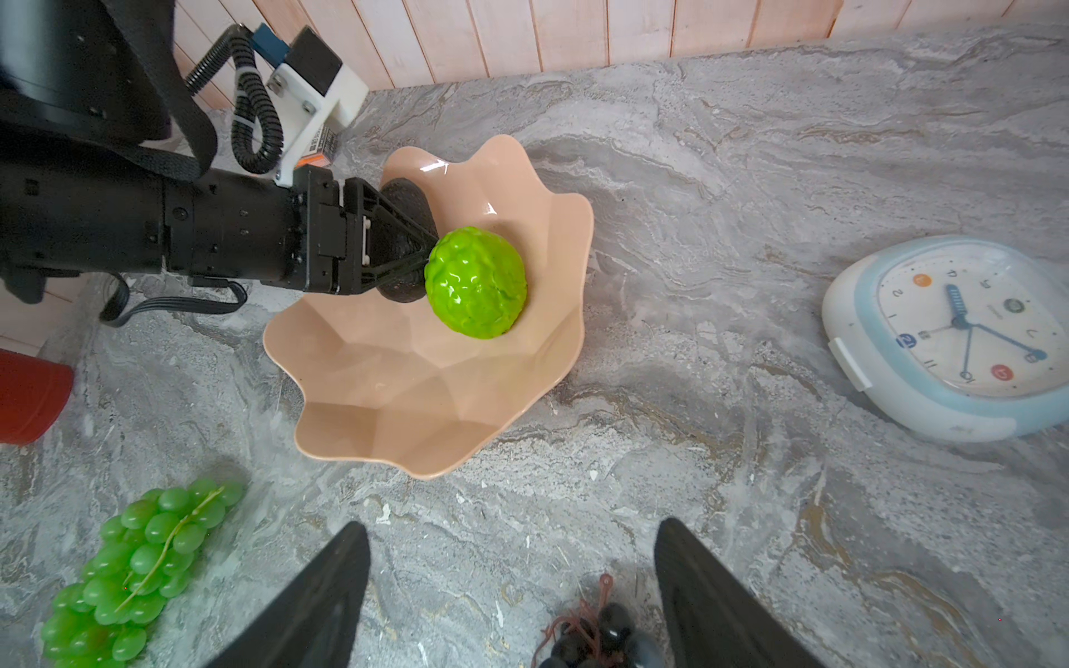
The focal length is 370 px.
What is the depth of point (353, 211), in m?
0.226
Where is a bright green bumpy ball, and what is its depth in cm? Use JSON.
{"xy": [476, 281], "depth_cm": 24.3}
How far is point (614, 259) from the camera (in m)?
0.301
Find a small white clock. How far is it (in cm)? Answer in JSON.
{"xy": [944, 316], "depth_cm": 20.0}
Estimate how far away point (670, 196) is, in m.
0.310
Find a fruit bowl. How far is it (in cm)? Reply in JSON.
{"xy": [413, 393], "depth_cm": 28.9}
